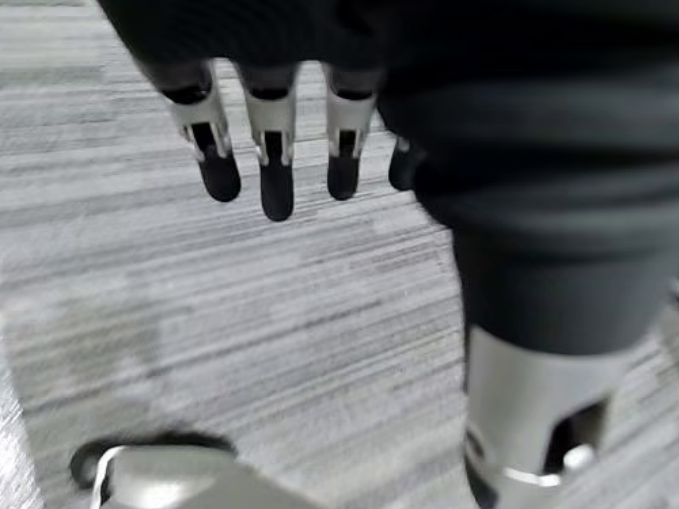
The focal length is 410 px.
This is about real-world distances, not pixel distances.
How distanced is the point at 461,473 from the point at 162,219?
60.2 centimetres

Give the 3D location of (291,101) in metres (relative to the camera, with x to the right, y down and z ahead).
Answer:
(-0.015, -0.049, 0.135)

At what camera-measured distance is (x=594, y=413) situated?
71mm

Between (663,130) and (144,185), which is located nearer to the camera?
(663,130)

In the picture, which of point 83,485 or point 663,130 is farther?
point 83,485

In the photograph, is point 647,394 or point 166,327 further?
point 647,394

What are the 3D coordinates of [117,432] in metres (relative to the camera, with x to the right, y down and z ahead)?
(-0.263, 0.211, 0.464)

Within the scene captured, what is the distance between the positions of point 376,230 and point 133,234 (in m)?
0.377

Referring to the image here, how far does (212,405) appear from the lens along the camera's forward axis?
0.515 metres

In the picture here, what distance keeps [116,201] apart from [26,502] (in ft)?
1.190

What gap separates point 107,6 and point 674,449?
122.2 centimetres

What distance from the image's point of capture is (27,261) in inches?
18.66

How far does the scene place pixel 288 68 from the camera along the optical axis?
0.350ft

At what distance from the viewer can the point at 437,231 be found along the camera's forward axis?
2.505 ft

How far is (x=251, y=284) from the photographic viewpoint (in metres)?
0.581

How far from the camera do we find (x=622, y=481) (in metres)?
0.807

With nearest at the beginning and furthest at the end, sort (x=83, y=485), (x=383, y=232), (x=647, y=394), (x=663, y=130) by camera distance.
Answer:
(x=663, y=130) < (x=83, y=485) < (x=383, y=232) < (x=647, y=394)

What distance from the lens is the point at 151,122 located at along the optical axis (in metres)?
0.580

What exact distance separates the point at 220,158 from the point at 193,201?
1.490ft

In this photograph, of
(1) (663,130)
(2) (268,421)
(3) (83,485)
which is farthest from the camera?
(2) (268,421)

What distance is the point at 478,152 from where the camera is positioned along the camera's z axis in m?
0.056

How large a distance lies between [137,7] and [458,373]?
71.7 centimetres

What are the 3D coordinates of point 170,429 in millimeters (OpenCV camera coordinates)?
(-209, 217, 487)
